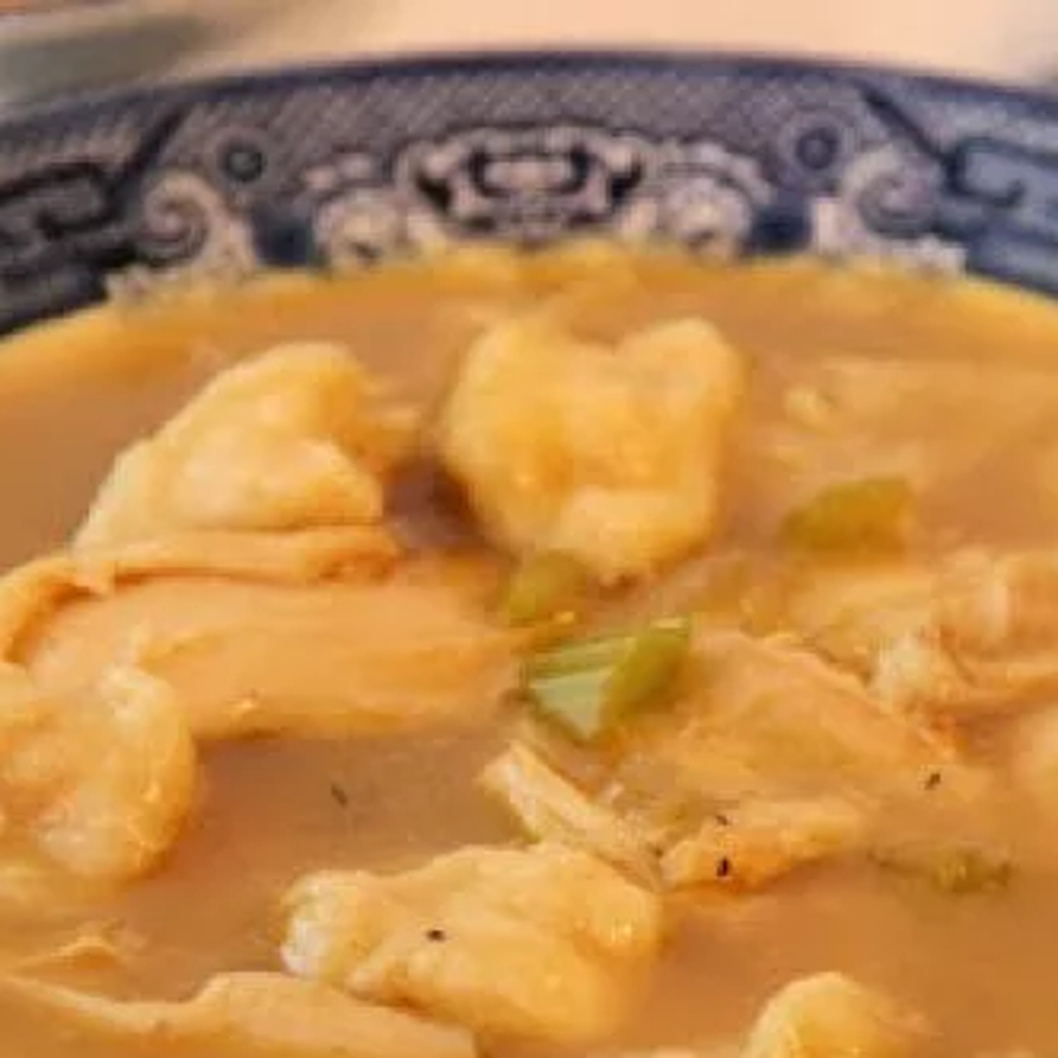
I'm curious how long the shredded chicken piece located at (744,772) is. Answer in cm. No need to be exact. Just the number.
5

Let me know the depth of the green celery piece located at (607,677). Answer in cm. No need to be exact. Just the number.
41

